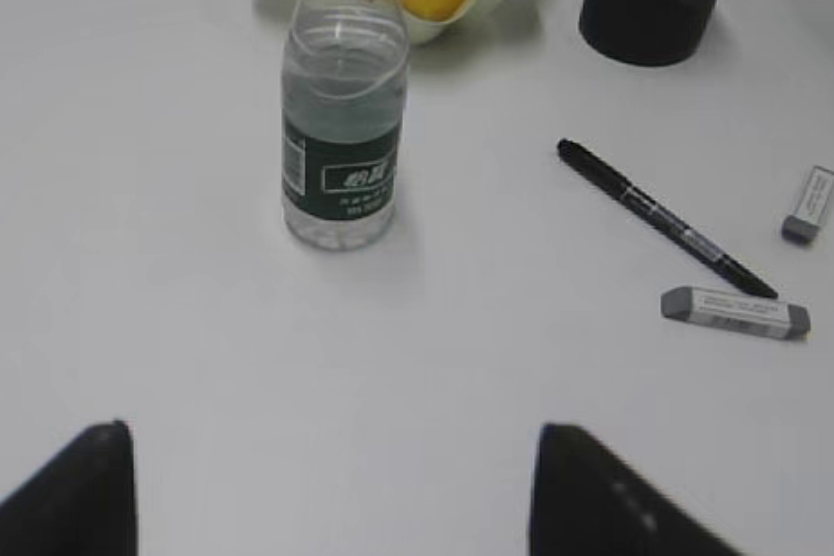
In which lateral direction, left or right, does the bottle sit relative to the gripper? Use a full sentence.
=> To grasp the bottle, the jaws have to slide right.
What distance along the pointing axis separates the jaws from the bottle? No need to be exact. Use a full sentence.
=> Depth-wise, along the approach, the bottle lies in front of the fingers by 284 mm.
